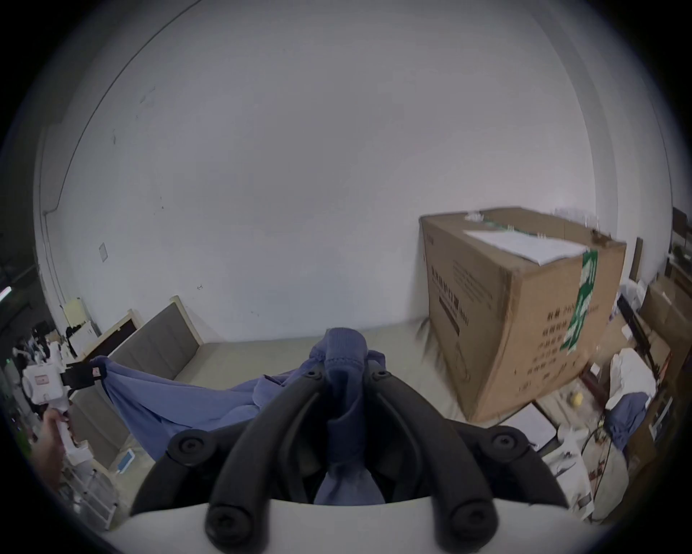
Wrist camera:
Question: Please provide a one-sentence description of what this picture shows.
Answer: A black two-fingered gripper holds a piece of blue fabric above a pale surface, with a cardboard box on the right, assorted clutter around it and a plain white wall behind.

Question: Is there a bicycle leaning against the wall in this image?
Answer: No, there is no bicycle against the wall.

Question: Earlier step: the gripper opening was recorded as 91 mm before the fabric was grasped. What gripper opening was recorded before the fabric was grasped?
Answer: 91 mm

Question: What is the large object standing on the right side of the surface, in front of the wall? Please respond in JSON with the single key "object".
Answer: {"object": "cardboard box"}

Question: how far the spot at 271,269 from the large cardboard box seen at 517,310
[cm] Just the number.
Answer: 96.0

